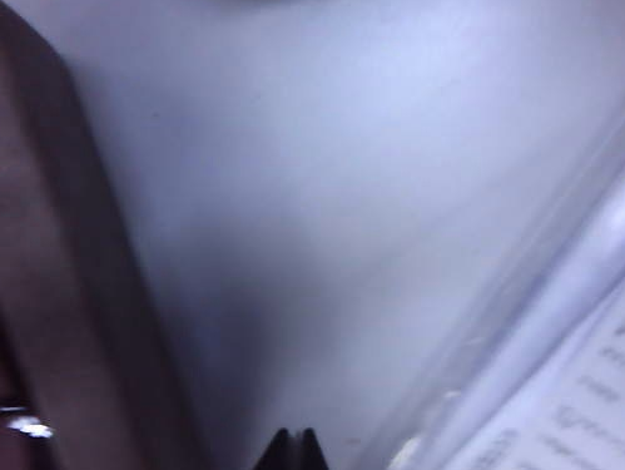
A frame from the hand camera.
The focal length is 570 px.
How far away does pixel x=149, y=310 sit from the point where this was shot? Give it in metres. 0.172 m
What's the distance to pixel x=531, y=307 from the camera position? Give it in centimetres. 16.6 cm
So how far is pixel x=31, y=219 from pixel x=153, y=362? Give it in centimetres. 5.5 cm
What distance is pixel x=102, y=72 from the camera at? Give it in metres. 0.170 m
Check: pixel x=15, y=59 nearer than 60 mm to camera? No
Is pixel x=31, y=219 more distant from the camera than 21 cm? No
